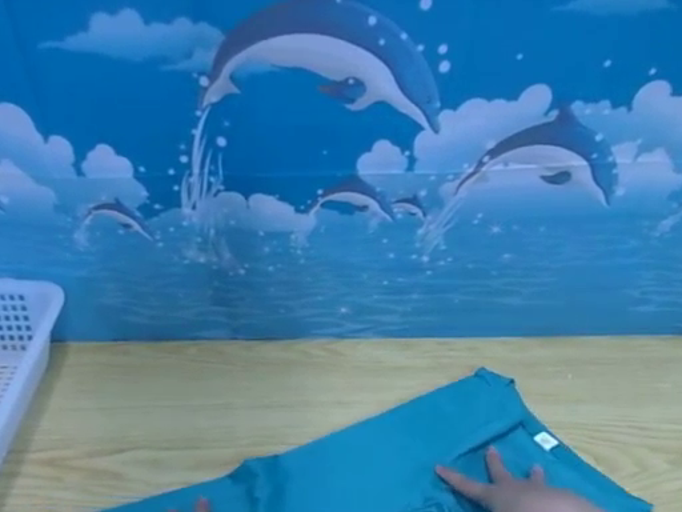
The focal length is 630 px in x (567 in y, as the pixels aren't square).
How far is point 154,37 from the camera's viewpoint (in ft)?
1.590

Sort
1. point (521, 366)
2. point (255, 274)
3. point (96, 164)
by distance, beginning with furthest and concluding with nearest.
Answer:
point (521, 366) > point (255, 274) > point (96, 164)

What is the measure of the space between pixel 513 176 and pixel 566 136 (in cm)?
5.7

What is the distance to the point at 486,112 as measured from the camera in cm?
55.8

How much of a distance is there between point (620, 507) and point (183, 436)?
0.412 m

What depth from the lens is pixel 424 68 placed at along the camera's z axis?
0.520 m

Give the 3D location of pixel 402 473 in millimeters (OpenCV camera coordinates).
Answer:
(58, 227, 582)

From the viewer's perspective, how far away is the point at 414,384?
0.693 meters

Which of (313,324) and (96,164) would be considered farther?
(313,324)

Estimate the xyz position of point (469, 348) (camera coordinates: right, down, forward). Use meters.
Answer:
(0.152, 0.123, 0.763)

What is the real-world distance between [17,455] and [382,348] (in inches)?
16.32

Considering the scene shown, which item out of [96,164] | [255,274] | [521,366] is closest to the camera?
[96,164]

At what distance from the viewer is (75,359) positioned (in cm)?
70.0

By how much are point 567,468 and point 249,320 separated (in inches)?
14.66

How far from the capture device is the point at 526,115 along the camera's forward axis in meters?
0.567

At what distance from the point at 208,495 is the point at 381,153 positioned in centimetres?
37.3

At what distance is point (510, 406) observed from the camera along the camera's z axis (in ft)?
2.206

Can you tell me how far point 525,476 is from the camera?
0.585 metres

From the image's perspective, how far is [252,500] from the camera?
0.545 m

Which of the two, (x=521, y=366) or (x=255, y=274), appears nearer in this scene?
(x=255, y=274)

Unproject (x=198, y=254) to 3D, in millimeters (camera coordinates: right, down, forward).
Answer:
(-146, -1, 641)

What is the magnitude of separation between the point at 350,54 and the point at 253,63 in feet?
0.249
